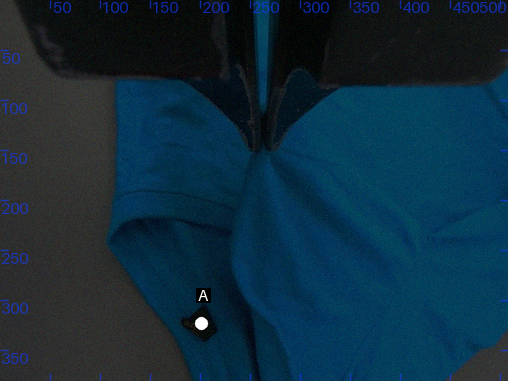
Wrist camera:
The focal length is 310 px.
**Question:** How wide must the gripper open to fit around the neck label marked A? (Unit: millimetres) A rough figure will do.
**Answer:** 13 millimeters

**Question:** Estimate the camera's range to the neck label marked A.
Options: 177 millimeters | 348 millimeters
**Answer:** 177 millimeters

